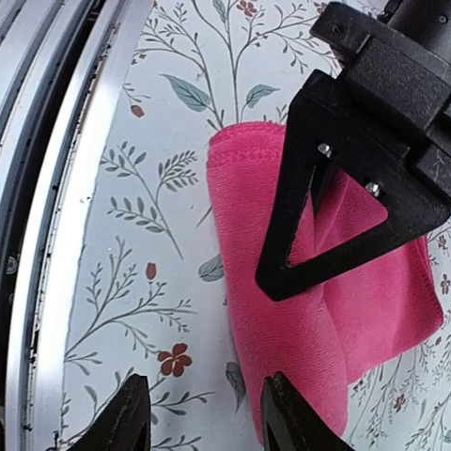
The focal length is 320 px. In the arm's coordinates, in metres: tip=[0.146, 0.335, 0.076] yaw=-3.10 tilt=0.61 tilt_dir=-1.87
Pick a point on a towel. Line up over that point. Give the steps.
Towel: at (333, 333)
Going straight down, the gripper lands at: (175, 341)
Gap right in the image ≈ 0.062 m
Gap up in the image ≈ 0.007 m
Image right, in the arm's axes = (cos(yaw), sin(yaw)) = (cos(-3.10), sin(-3.10)) = (-0.999, -0.042)
Image up, in the arm's axes = (-sin(yaw), cos(yaw)) = (0.042, -0.999)
Move = gap right × image right + gap up × image up = 0.062 × (-0.999, -0.042) + 0.007 × (0.042, -0.999) = (-0.062, -0.010) m
Goal = tip + move = (0.146, 0.335) + (-0.062, -0.010) = (0.084, 0.325) m
Length of the move = √((-0.062)² + (-0.010)²) = 0.063 m
Lined up before moving (within 0.02 m)? 0.063 ≥ 0.02, so no
